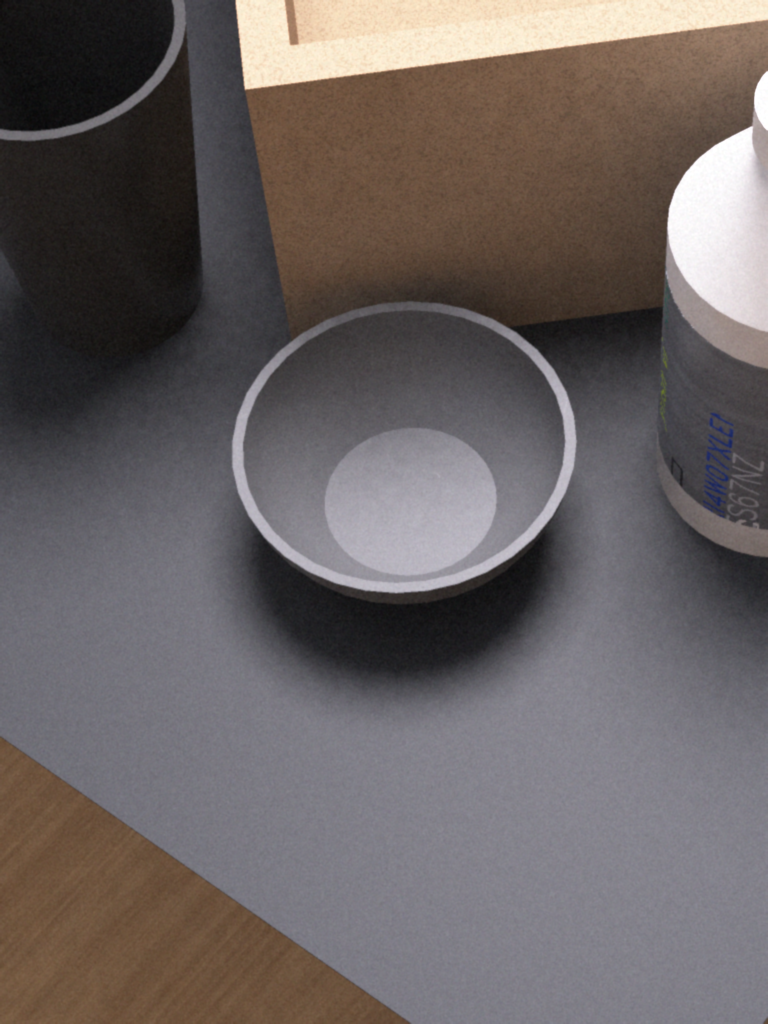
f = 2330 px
- What's the distance from my viewpoint to the spot at pixel 422,599? [inches] A rough figure will do.
= 25
- what is distance of the bowl at 404,451 to the camera
[inches] A rough figure will do.
= 27
- the camera and the spot at pixel 524,121 less than 40 inches apart?
= yes
- Please report the distance between the lens and the spot at pixel 537,234. [inches] A rough figure will do.
= 26
- Is the gap between the camera and the spot at pixel 366,280 smaller than 13 inches?
= no
- Work out how far the spot at pixel 659,229 is from the camera's viewpoint. [inches] A rough figure will do.
= 26
